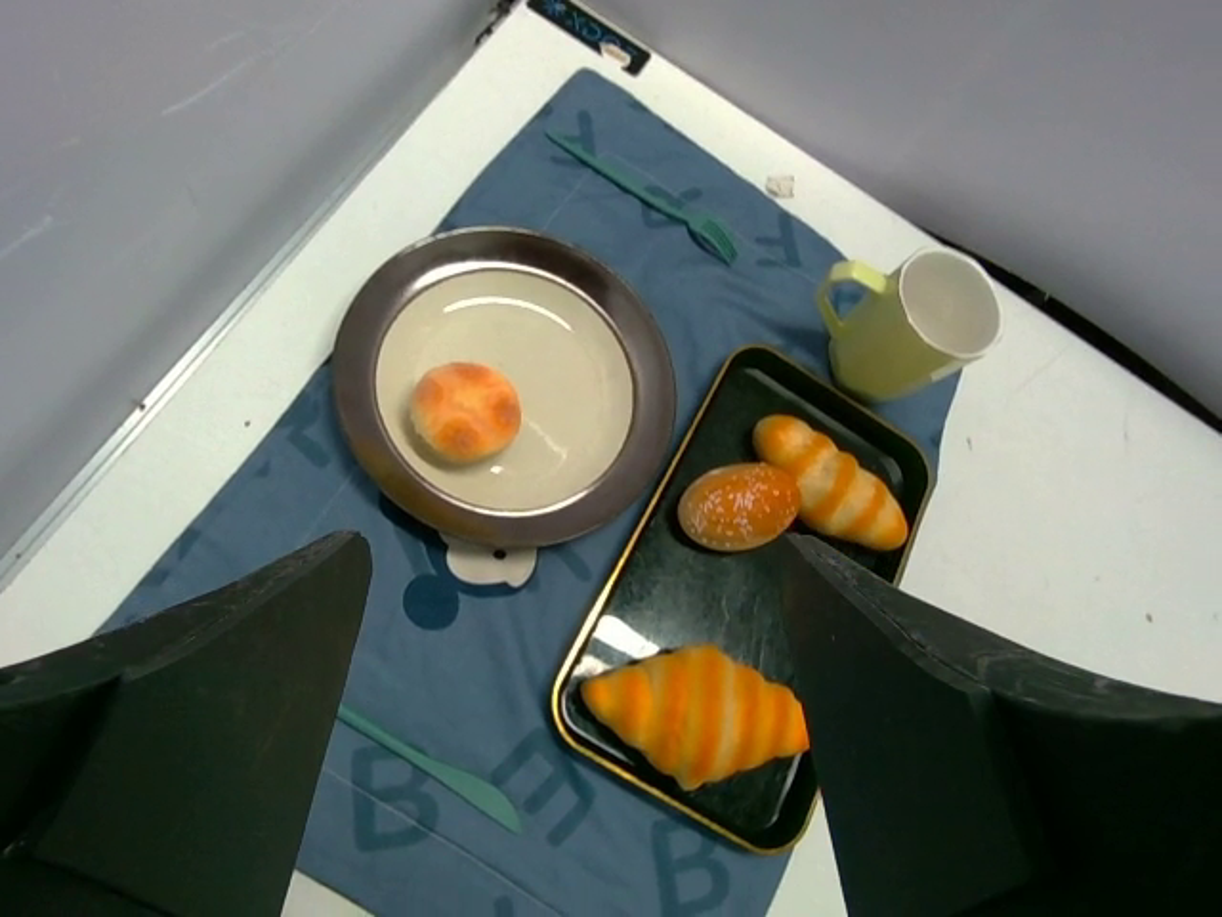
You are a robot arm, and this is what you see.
the small round golden bun located at (464, 405) span across - 7 cm
distance the small round golden bun located at (464, 405) to the black gold-rimmed tray located at (673, 597) - 18 cm
the small round golden bun located at (464, 405) camera distance - 46 cm
